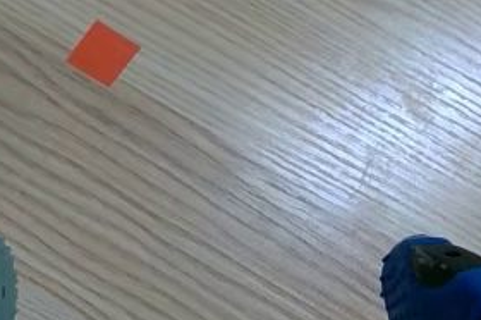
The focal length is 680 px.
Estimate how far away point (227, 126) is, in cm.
25.8
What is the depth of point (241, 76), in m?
0.263
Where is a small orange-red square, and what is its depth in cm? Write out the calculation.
Position in the image: (103, 54)
Opposite edges: (89, 75), (117, 33)
Size in the image = √((117 − 89)² + (75 − 33)²) = 50 px
True size ≈ 1.9 cm
Depth = focal length × true size / size in the image = 680 × 1.9 / 50 = 25.8 cm
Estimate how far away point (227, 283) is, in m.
0.248
